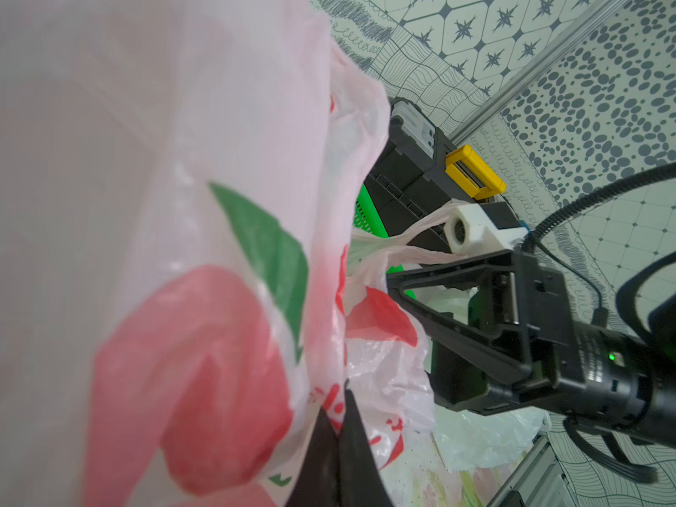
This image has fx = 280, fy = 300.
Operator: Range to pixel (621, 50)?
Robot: 22.3 in
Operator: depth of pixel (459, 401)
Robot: 7.5 in
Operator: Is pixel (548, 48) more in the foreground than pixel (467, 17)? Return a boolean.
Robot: false
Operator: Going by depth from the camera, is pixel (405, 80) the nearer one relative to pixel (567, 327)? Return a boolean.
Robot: false
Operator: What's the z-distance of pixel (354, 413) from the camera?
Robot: 3.2 in
